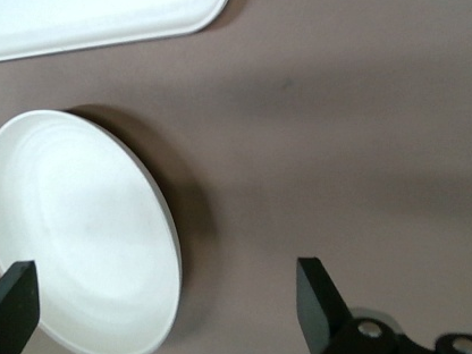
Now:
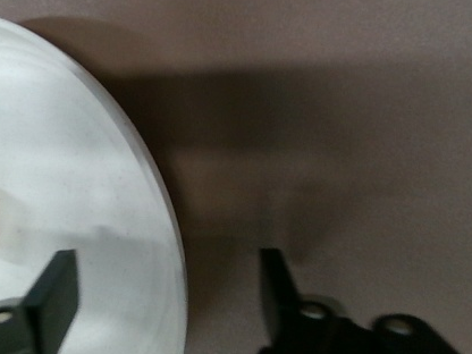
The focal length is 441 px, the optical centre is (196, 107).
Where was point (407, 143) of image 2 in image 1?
[276, 162]
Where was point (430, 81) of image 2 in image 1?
[280, 131]
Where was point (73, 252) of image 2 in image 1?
on the gripper
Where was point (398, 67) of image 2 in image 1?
[265, 125]
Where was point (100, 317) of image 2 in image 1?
[140, 271]
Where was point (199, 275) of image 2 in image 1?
[189, 240]
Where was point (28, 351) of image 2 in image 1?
on the gripper
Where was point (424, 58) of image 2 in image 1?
[276, 120]
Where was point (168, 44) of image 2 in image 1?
[157, 117]
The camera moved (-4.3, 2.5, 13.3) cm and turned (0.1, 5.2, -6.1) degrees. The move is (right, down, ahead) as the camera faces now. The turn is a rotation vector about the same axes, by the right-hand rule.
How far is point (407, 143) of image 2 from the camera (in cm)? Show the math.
Match in image 1: (276, 162)
Lens distortion: small
Without the rotation = (276, 162) rotated by (-0.1, -5.2, 6.1) degrees = (229, 168)
Shift in x = 229 - 407 = -178 px
Pixels from centre = 229 - 196 = 33 px
Depth = (focal length × move right - pixels from centre × move ahead) / shift = (441 × (-4.3) - 33 × 13.3) / (-178) = (-1896.3 - 438.9) / (-178) = -2335.2 / (-178) = 13.1 cm
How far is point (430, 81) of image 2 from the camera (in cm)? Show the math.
Match in image 1: (280, 131)
Lens distortion: small
Without the rotation = (280, 131) rotated by (-0.1, -5.2, 6.1) degrees = (236, 138)
Shift in x = 236 - 430 = -194 px
Pixels from centre = 236 - 196 = 40 px
Depth = (focal length × move right - pixels from centre × move ahead) / shift = (441 × (-4.3) - 40 × 13.3) / (-194) = (-1896.3 - 532) / (-194) = -2428.3 / (-194) = 12.5 cm
